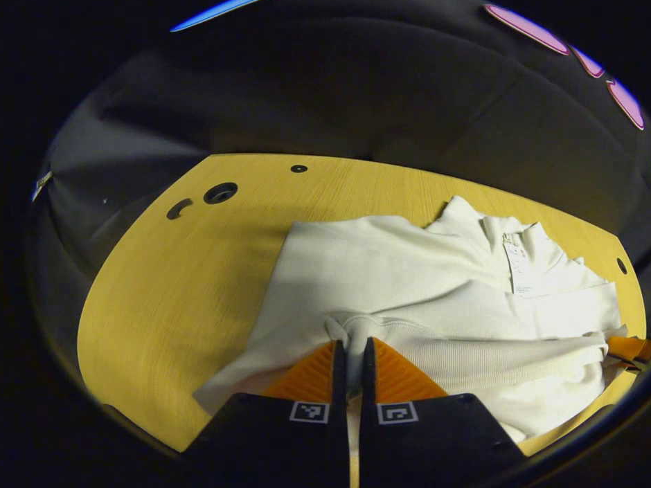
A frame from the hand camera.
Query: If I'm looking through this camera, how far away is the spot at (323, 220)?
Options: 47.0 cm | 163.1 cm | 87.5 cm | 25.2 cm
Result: 25.2 cm
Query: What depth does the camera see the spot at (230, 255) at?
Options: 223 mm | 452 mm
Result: 223 mm
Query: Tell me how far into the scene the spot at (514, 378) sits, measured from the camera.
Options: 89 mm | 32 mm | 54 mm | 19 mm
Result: 89 mm
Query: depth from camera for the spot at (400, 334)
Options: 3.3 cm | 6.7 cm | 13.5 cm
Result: 13.5 cm
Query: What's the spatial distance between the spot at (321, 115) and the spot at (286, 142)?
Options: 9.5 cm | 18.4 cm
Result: 9.5 cm
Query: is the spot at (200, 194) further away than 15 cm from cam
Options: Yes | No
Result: Yes
